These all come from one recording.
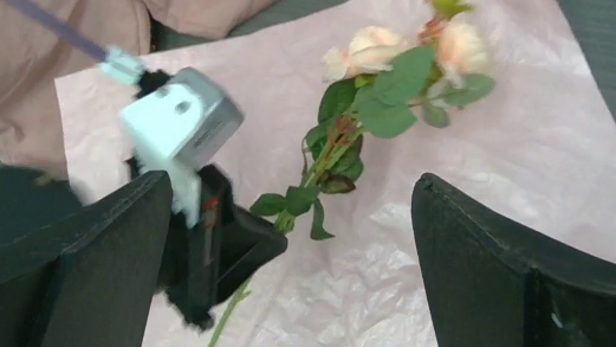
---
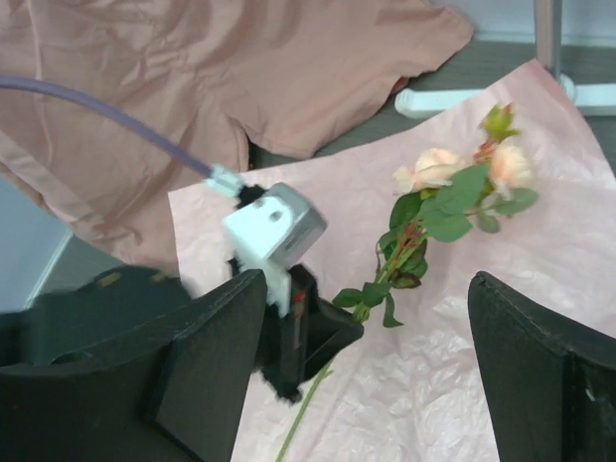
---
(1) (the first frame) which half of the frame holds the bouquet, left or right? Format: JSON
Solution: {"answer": "right"}
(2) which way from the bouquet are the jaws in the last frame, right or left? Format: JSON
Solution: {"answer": "left"}
